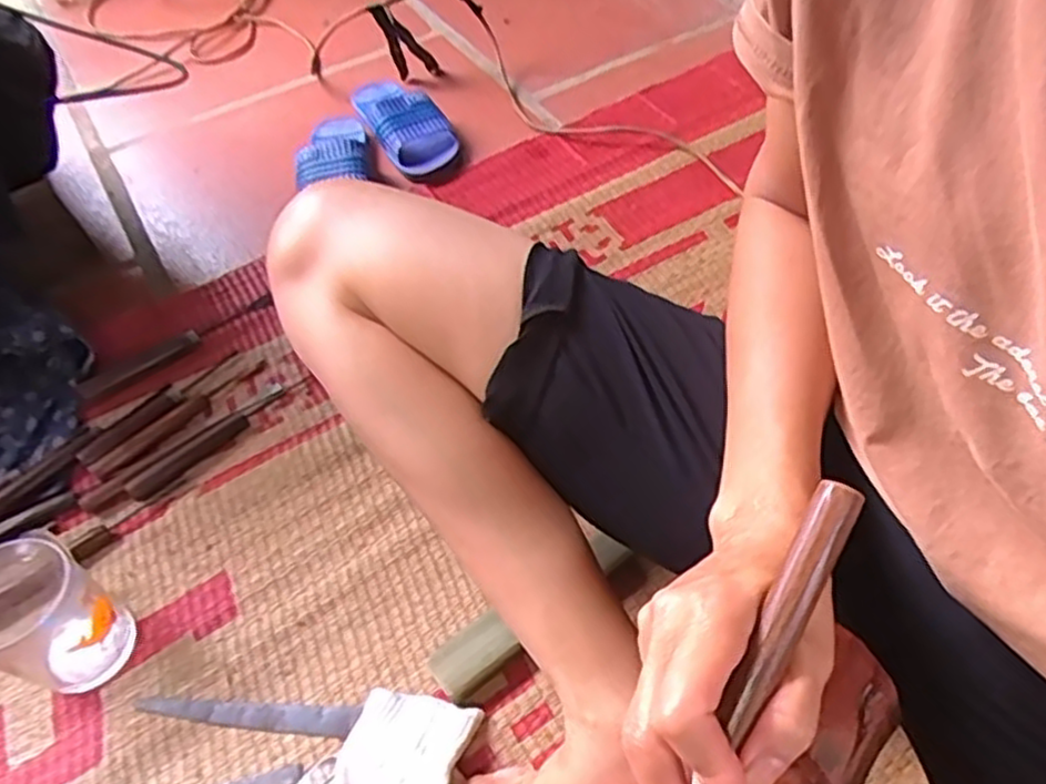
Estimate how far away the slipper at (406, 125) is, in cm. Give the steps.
Edges: (377, 83), (440, 173)
Actual size across the view ≈ 14.5 cm
Size in pixels = √((440 - 377)² + (173 - 83)²) = 110 px
Focal length ≈ 770 px
Depth = focal length · actual size / size in pixels = 770 · 14.5 / 110 = 101.5 cm
